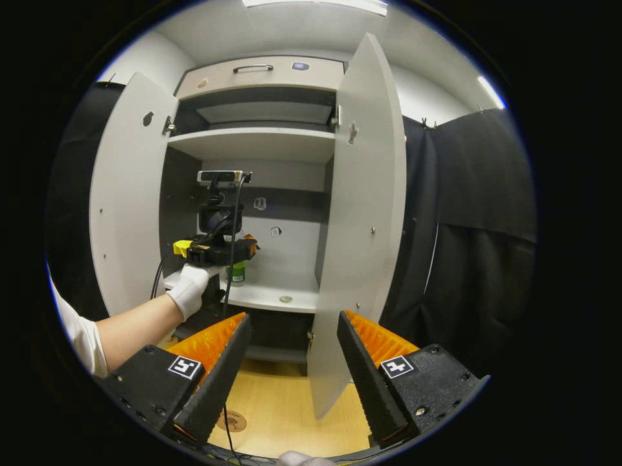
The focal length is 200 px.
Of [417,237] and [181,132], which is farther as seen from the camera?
[417,237]

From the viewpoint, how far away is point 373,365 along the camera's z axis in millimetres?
72

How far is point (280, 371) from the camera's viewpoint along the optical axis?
1.626ft

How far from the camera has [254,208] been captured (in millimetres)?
752

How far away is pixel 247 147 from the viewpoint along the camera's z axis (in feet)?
1.71

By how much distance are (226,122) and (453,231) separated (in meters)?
1.27

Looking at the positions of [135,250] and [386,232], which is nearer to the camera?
[386,232]

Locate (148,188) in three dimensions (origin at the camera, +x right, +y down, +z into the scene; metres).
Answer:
(-0.423, -0.150, 0.366)

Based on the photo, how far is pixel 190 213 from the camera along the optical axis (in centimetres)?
62.9

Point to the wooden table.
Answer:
(289, 414)

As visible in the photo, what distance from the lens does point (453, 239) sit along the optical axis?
85.9 cm

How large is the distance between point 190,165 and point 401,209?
27.25 inches

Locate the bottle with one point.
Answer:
(238, 272)

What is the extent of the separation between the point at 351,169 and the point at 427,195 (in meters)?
0.91

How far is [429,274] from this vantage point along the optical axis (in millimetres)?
1015

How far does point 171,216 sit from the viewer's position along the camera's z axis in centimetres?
50.4

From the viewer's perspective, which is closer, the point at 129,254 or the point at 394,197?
the point at 394,197

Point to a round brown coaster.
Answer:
[232, 421]

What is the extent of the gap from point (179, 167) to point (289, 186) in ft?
1.38

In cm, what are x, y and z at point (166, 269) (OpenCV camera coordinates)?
(-46.1, 12.4, 48.8)
